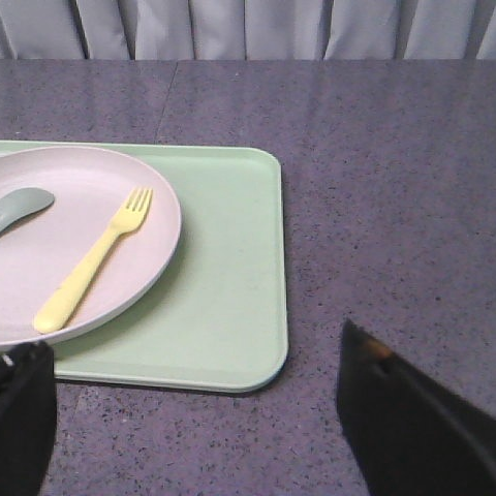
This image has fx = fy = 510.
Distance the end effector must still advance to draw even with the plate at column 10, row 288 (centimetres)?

That'd be 24.4 cm.

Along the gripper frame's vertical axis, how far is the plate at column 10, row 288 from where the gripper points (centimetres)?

It's 9.9 cm down in the gripper's frame.

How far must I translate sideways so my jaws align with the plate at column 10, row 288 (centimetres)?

Approximately 13.3 cm to the left.

